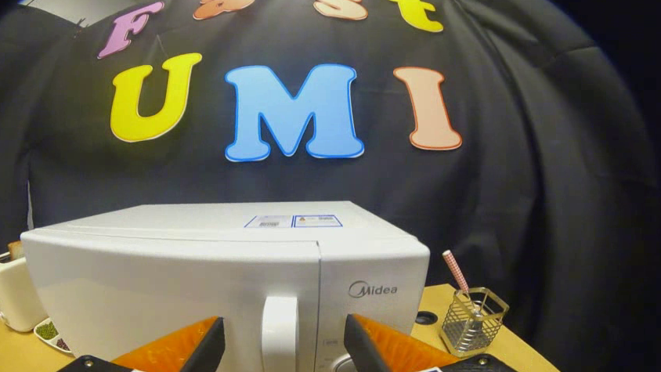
(1) Find which of point <460, 201> and the knob at <344, 367> lies farther from the camera.
Solution: Point <460, 201>.
(2) Tell me the distance between the camera and the microwave at <225, 295>. Measure in cm.
Solution: 13.5 centimeters.
(3) Measure the knob at <344, 367> to the microwave at <225, 295>, straight line. Measure in cm.
Solution: 11.0 centimeters.
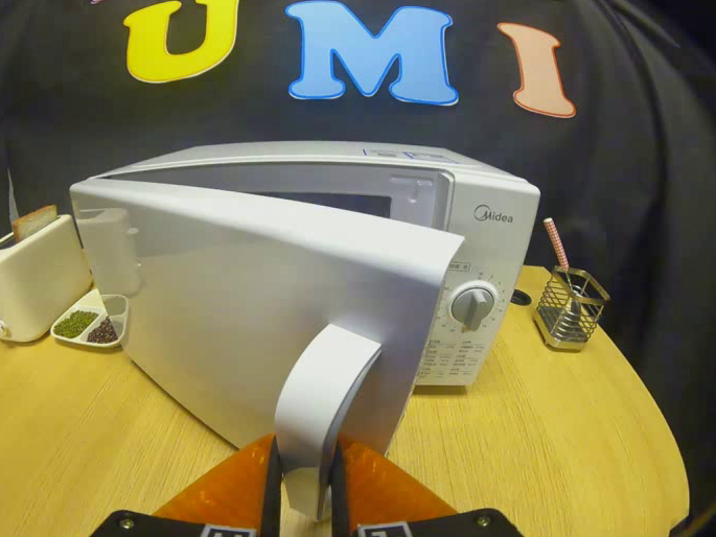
(4) Find which of the toaster at <30, 275> and the round wooden table at <46, 437> lies farther from the camera.
Solution: The toaster.
(5) Tell me the distance between the camera and point <100, 329>. Measure in cm.
Solution: 37.8 centimeters.
(6) Measure the toaster at <30, 275> to the round wooden table at <46, 437>, straight line. Measure in cm.
Solution: 28.7 centimeters.
